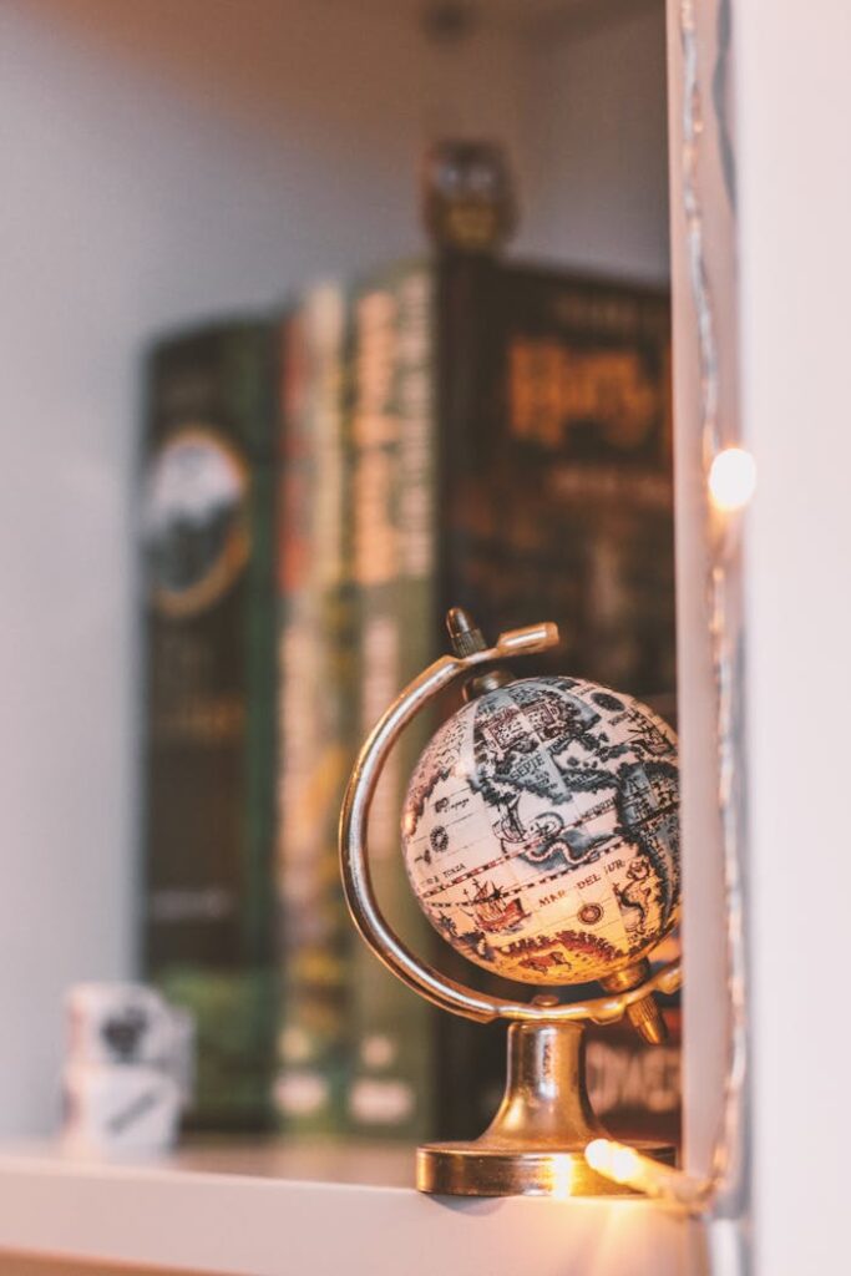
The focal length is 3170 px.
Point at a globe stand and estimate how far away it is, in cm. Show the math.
Location: (538, 1024)
Opposite edges: (452, 617), (548, 1193)
Size in the image = sqrt((548 - 452)^2 + (1193 - 617)^2) = 584 px
Physical size: about 11.1 cm
Distance from the camera = focal length * physical size / size in the image = 3170 * 11.1 / 584 = 60.3 cm
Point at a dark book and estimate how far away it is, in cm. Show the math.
Location: (536, 516)
Opposite edges: (472, 1134), (555, 273)
Size in the image = sqrt((555 - 472)^2 + (1134 - 273)^2) = 865 px
Physical size: about 21.4 cm
Distance from the camera = focal length * physical size / size in the image = 3170 * 21.4 / 865 = 78.4 cm
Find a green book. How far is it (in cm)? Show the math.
Location: (212, 704)
Opposite edges: (206, 328), (218, 1125)
Size in the image = sqrt((218 - 206)^2 + (1125 - 328)^2) = 797 px
Physical size: about 20.5 cm
Distance from the camera = focal length * physical size / size in the image = 3170 * 20.5 / 797 = 81.5 cm
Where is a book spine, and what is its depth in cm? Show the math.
Location: (386, 669)
Opposite edges: (386, 1134), (400, 273)
Size in the image = sqrt((400 - 386)^2 + (1134 - 273)^2) = 861 px
Physical size: about 21.2 cm
Distance from the camera = focal length * physical size / size in the image = 3170 * 21.2 / 861 = 78.1 cm
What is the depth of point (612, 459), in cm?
79.6
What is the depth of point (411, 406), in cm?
78.4
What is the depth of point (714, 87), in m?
0.544
